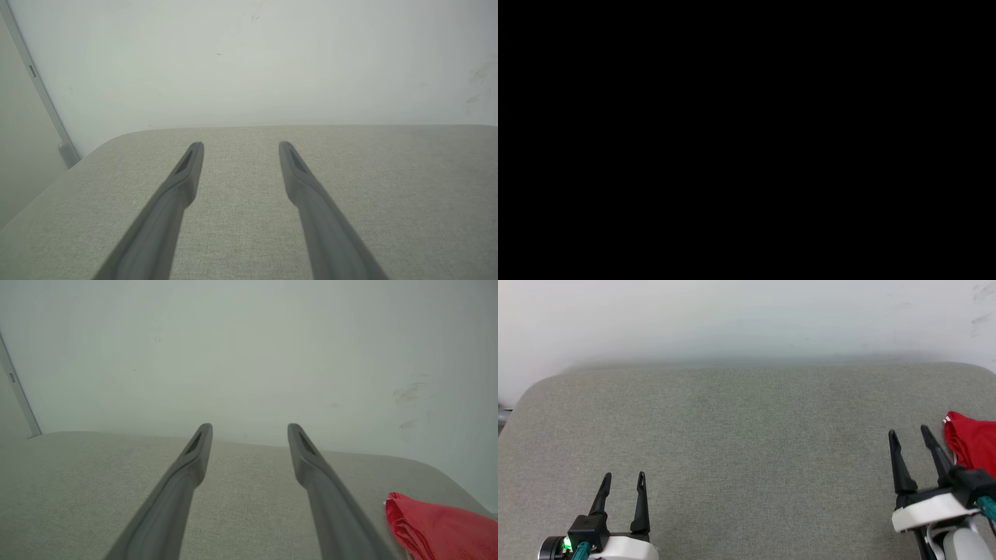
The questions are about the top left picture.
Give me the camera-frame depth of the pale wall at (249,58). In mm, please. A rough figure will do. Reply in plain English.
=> In this image, the depth of the pale wall at (249,58) is roughly 566 mm.
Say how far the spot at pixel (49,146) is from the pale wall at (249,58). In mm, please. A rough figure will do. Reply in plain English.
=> The segment joining the spot at pixel (49,146) and the pale wall at (249,58) has a length of 783 mm.
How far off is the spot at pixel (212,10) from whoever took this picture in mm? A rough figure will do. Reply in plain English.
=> The spot at pixel (212,10) appears at a camera distance of 514 mm.
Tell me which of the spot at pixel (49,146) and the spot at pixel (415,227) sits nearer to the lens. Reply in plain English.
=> Comparing the spot at pixel (49,146) with the spot at pixel (415,227), the nearer to the camera is the spot at pixel (415,227).
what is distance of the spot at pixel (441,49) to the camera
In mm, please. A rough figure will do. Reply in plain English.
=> The distance from the camera to the spot at pixel (441,49) is 539 mm.
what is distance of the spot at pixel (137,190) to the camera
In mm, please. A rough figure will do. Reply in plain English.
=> The spot at pixel (137,190) has a depth from the camera of 285 mm.
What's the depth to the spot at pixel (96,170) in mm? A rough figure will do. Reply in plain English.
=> In this image, the depth of the spot at pixel (96,170) is roughly 346 mm.
